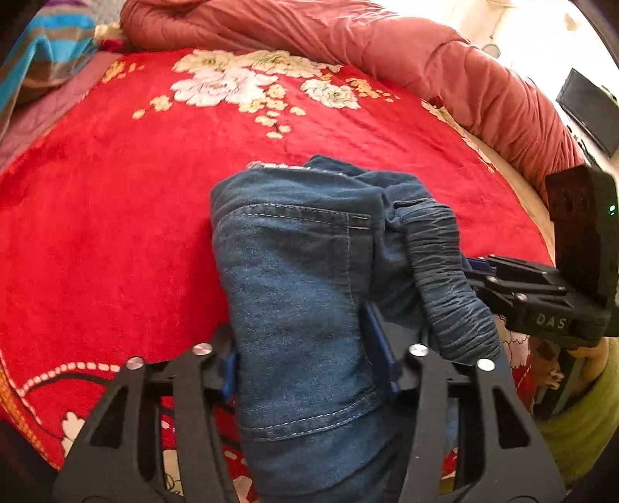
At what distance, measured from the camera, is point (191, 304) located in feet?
0.382

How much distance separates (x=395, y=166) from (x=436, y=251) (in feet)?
0.588

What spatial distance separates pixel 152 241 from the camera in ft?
0.427

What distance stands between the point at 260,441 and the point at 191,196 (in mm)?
159

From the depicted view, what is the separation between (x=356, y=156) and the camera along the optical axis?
0.243m

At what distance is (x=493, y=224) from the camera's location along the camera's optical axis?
0.248m

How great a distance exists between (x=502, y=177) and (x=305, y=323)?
528 mm

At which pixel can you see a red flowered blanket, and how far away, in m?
[116, 216], 0.132 m

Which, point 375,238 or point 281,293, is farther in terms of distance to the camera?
point 375,238

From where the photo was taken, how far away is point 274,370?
0.076 m

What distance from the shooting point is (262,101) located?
0.263 meters

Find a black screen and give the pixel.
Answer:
[588,112]

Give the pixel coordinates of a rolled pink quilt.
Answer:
(348, 43)

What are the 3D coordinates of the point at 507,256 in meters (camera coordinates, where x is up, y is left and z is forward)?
(-0.010, -0.243, 0.217)

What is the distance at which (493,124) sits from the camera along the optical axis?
47.5 centimetres

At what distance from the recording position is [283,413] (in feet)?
0.227

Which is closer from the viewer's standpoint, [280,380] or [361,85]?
[280,380]

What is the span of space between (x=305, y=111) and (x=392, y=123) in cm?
16.1

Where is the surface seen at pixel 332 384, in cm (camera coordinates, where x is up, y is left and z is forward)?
(-5.1, -0.9, 7.8)

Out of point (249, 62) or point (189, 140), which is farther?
point (249, 62)
